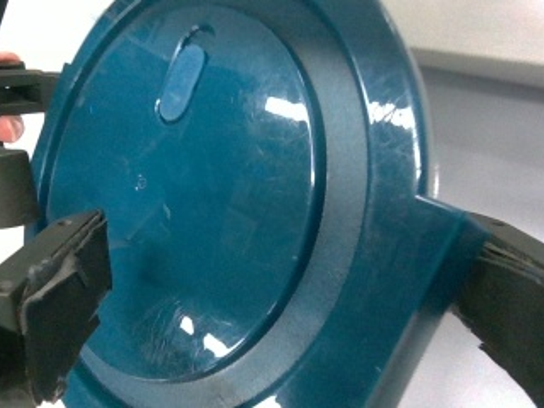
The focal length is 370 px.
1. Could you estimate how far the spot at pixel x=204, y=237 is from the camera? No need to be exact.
8 cm
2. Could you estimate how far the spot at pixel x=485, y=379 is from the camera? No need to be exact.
12 cm
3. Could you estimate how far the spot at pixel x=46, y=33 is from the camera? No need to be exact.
30 cm
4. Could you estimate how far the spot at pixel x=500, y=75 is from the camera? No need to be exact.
12 cm
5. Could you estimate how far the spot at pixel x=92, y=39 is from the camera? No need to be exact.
11 cm
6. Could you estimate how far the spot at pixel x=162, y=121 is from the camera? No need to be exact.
9 cm
